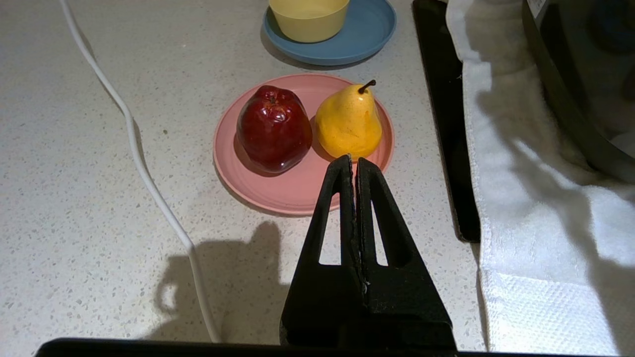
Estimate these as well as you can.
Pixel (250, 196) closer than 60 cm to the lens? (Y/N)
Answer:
Y.
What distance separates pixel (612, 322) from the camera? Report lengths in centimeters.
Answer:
~28.0 cm.
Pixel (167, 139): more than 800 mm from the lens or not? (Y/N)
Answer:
N.
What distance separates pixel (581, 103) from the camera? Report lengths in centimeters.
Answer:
~33.1 cm.
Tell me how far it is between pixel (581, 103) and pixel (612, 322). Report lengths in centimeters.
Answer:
~21.0 cm.
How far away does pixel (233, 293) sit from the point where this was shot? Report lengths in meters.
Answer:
~0.300 m.
